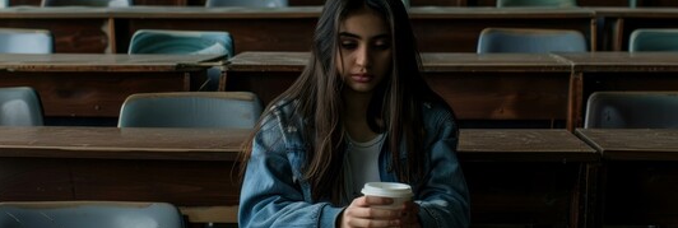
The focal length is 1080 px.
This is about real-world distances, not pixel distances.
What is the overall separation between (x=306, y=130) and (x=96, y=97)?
6.45 feet

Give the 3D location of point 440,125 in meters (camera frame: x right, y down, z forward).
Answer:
(0.19, 0.02, 2.04)

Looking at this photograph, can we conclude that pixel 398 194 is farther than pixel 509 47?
No

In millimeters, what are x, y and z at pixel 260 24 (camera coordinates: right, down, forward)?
(-359, -409, 4948)

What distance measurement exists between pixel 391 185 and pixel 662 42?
297cm

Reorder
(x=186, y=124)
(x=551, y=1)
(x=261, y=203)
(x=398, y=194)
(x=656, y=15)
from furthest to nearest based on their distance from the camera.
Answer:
1. (x=551, y=1)
2. (x=656, y=15)
3. (x=186, y=124)
4. (x=261, y=203)
5. (x=398, y=194)

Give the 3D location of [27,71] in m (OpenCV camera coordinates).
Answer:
(-1.06, -0.14, 3.69)

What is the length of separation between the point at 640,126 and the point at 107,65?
175 centimetres

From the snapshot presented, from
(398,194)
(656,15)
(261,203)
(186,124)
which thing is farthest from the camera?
(656,15)

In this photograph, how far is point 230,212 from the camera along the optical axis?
2.55 meters

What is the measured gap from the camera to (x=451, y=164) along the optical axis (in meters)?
2.01

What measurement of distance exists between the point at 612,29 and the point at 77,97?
245 centimetres

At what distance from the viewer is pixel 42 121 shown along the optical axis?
306 centimetres

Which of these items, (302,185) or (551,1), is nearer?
(302,185)

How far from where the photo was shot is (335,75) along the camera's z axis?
198 cm

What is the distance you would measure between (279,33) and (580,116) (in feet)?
5.83

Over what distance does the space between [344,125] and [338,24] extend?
7.5 inches

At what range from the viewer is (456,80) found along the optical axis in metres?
3.72

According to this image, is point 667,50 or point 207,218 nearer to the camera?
point 207,218

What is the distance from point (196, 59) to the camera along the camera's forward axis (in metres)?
3.69

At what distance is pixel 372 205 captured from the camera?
160cm

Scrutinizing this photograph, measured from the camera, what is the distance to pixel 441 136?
2031mm

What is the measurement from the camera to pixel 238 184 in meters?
2.50
